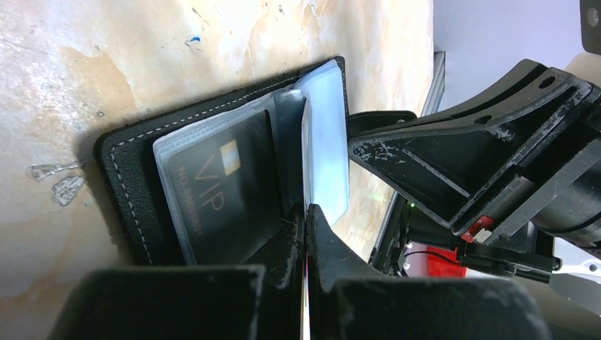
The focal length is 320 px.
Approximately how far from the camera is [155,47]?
94mm

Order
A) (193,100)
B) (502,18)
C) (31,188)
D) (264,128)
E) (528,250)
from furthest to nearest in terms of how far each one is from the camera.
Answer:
(502,18) → (528,250) → (264,128) → (193,100) → (31,188)

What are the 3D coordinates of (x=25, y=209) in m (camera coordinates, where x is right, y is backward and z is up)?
(-0.062, -0.072, -0.009)

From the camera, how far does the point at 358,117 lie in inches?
8.15

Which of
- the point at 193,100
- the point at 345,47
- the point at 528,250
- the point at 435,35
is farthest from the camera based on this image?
the point at 435,35

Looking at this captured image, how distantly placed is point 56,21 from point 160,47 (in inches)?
1.05

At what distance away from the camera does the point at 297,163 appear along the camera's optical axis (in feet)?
0.527

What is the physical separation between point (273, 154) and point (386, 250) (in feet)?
0.817

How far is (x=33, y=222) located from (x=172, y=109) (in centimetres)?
4.7

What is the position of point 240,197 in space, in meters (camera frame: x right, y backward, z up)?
(-0.024, -0.128, -0.011)

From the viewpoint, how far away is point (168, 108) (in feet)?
0.330

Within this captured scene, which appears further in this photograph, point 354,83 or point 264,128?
point 354,83

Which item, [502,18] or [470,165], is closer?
[470,165]

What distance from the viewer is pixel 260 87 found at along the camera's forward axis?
5.22 inches

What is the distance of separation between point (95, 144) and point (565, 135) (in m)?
0.195

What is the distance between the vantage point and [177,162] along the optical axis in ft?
0.328

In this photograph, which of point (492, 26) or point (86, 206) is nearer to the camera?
point (86, 206)

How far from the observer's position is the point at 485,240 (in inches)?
7.07

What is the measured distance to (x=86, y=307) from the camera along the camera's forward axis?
31 millimetres

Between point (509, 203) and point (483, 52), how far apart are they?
45.6cm

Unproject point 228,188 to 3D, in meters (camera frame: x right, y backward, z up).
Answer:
(-0.027, -0.121, -0.007)

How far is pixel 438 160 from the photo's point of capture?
183mm

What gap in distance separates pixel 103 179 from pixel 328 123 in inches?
4.72
